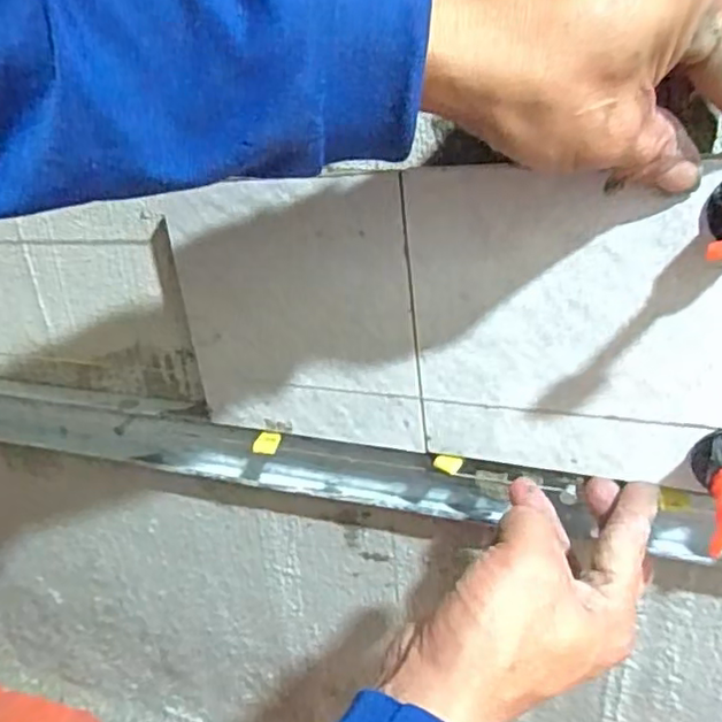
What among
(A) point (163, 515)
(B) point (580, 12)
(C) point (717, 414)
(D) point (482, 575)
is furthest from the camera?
(A) point (163, 515)

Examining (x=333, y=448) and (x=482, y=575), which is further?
(x=333, y=448)

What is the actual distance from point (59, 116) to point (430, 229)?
0.545 ft

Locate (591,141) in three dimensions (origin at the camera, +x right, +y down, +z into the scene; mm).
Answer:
(74, -70, 230)

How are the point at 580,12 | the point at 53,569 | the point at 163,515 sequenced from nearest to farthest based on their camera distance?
the point at 580,12
the point at 163,515
the point at 53,569

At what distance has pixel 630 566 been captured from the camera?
0.289 meters

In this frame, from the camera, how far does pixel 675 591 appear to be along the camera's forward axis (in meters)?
0.376

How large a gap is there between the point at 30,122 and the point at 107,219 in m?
0.250

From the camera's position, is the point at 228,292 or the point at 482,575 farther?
the point at 228,292

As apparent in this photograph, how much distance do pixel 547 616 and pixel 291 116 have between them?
0.628 ft

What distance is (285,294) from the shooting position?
397mm

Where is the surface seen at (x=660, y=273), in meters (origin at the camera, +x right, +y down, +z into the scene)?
(0.125, -0.036, 0.294)

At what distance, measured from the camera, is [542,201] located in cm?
30.7

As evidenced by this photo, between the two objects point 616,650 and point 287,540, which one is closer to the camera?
point 616,650

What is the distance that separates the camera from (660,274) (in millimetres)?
294

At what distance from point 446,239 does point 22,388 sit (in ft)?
1.301

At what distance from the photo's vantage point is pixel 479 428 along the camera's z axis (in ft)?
1.196

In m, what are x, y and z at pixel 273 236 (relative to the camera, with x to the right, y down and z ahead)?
(-0.046, -0.065, 0.387)

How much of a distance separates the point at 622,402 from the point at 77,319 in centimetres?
38.2

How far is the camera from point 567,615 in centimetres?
25.6

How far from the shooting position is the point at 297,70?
0.216m

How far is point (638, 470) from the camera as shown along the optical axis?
0.332m
